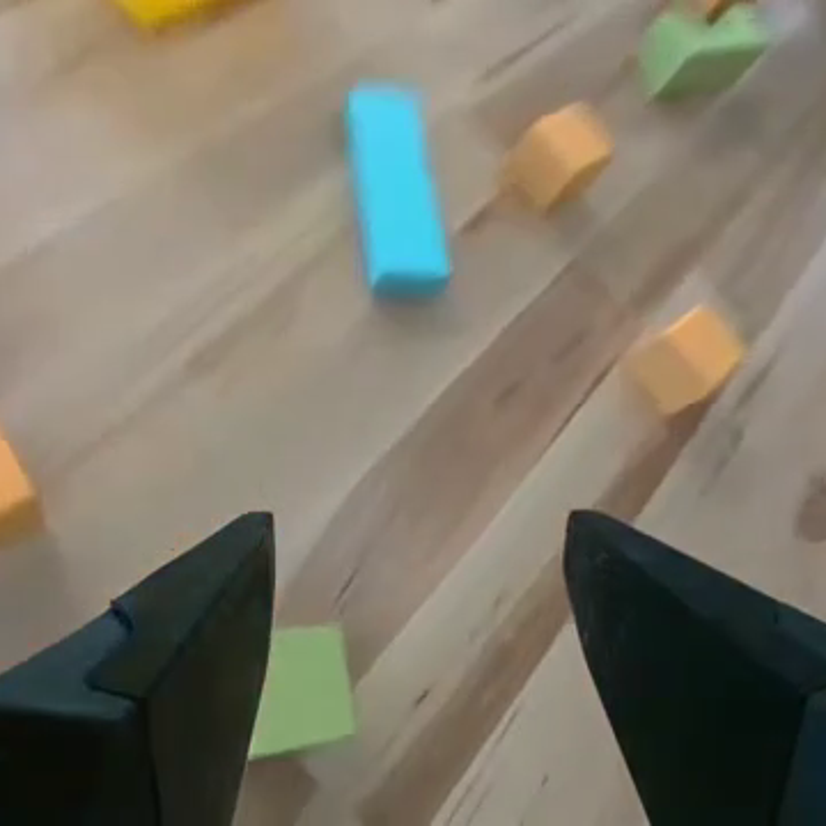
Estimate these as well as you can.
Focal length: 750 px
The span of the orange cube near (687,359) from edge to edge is 1.6 inches.
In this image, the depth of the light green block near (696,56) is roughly 14.5 inches.
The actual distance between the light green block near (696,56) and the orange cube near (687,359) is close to 7.2 inches.
